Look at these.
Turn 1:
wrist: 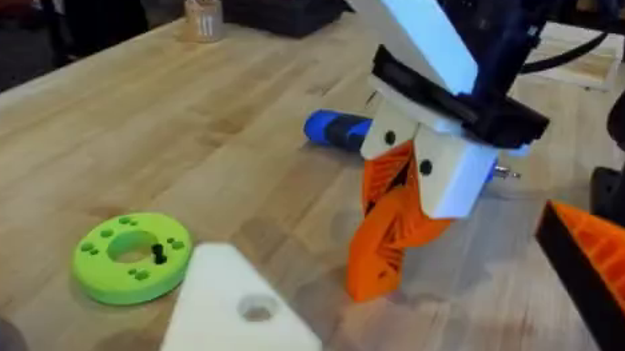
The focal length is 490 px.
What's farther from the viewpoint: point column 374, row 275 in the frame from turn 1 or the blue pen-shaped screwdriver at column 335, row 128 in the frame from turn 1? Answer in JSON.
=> {"answer": "blue pen-shaped screwdriver at column 335, row 128 in the frame from turn 1"}
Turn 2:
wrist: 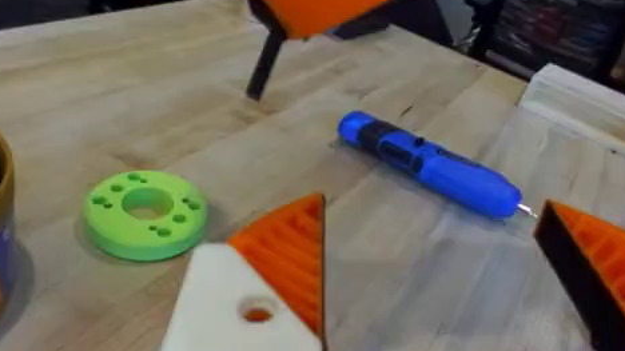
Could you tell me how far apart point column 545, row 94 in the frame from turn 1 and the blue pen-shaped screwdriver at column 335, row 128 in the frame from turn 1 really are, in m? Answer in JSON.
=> {"answer_m": 0.353}
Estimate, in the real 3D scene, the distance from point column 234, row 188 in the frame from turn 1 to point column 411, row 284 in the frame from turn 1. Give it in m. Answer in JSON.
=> {"answer_m": 0.198}
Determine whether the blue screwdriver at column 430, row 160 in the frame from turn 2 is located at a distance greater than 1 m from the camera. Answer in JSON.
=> {"answer": false}
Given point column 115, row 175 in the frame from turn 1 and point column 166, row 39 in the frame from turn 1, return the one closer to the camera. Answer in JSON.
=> {"answer": "point column 115, row 175 in the frame from turn 1"}
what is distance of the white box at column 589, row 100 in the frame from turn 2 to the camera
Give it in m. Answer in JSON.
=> {"answer_m": 0.743}
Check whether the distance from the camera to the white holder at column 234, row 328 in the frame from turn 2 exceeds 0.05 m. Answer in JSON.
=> {"answer": true}
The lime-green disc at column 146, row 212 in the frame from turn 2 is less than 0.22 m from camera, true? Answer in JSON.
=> {"answer": false}
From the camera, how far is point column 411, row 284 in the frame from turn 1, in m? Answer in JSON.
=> {"answer_m": 0.383}
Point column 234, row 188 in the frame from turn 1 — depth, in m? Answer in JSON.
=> {"answer_m": 0.480}
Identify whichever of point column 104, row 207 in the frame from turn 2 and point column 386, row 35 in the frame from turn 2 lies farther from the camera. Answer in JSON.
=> {"answer": "point column 386, row 35 in the frame from turn 2"}
